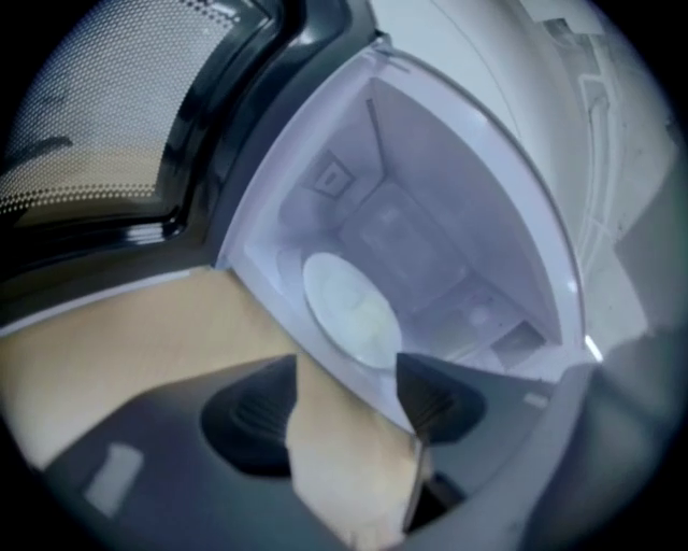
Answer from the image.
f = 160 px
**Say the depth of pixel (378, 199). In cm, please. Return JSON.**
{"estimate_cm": 31.9}

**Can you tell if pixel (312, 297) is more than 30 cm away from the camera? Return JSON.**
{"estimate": false}

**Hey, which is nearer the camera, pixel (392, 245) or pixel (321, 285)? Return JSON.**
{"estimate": "pixel (321, 285)"}

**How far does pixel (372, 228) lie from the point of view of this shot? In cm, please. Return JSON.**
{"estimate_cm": 34.0}

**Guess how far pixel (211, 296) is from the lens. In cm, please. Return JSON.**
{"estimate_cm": 12.6}

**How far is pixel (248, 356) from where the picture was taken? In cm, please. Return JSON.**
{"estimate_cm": 12.0}

